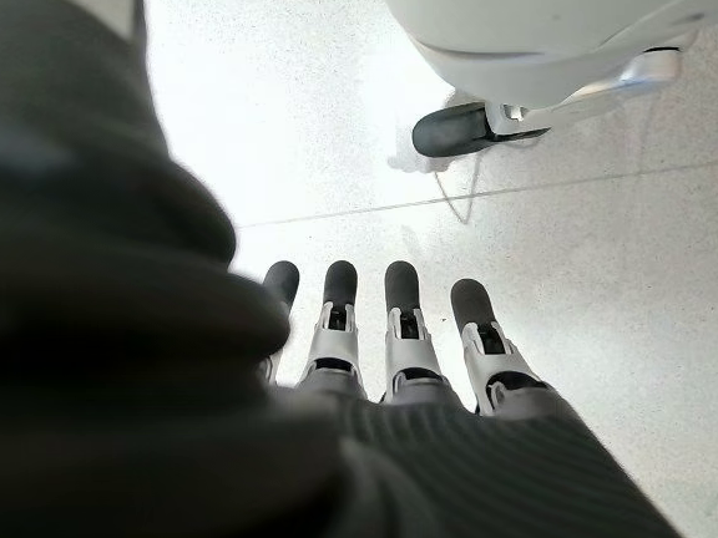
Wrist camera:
The range from the camera to the spot at <671, 353> is 46.7 centimetres.
The segment joining the spot at <708, 292> and the spot at <677, 131> has a length of 18.5 centimetres.
Measured point to point, the spot at <254, 4> and the spot at <352, 212> are 31.4 centimetres apart.
The distance between the camera and the spot at <404, 162> comes out to 50.9 centimetres.
Between the spot at <246, 74> and the spot at <677, 131>, the one that lies farther from the camera is the spot at <246, 74>.
